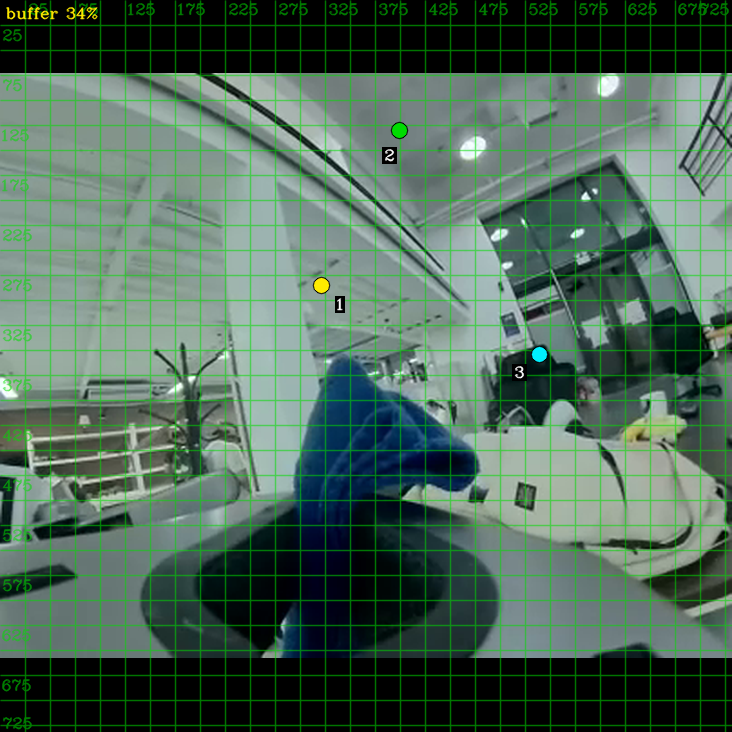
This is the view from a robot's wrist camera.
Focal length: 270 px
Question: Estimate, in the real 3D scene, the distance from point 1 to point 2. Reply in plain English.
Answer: It comes to 3.95 m.

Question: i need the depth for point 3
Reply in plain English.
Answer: Its depth is about 1.51 m.

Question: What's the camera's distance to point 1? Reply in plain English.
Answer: 2.85 m.

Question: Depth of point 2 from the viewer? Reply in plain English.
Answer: Close to 4.15 m.

